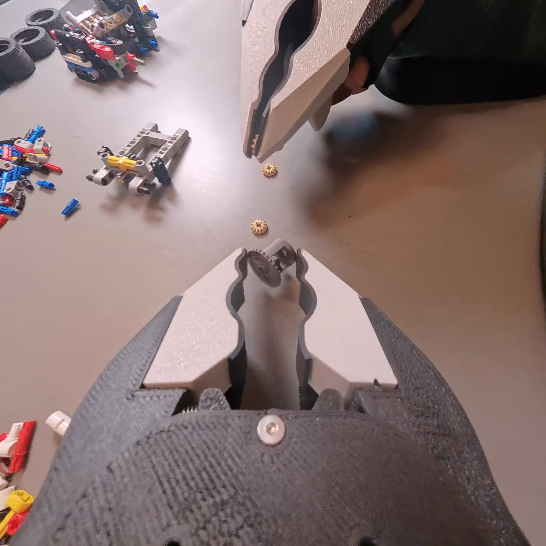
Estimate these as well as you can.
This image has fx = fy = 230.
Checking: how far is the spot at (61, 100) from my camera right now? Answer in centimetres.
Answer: Around 25.0 cm
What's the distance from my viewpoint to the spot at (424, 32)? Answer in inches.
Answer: Around 7.1 in
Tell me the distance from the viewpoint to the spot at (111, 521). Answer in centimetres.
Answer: Around 3.8 cm
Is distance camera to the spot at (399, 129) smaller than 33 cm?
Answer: Yes
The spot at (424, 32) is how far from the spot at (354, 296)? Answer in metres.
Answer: Around 0.234 m
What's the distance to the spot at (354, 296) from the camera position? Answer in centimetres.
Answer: Around 9.5 cm
